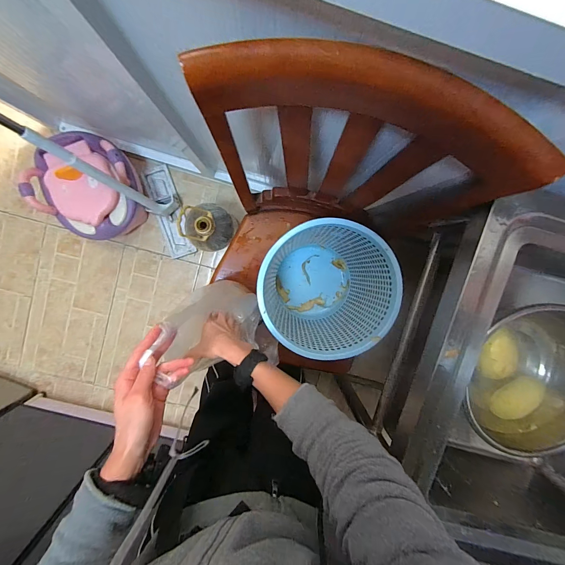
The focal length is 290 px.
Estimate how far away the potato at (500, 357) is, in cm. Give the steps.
Edges: (498, 329), (498, 380)
Real span ~ 11.0 cm
Apparent span = 380 - 329 = 51 px
Distance = focal length * real span / apparent span = 290 * 11.0 / 51 = 62.5 cm
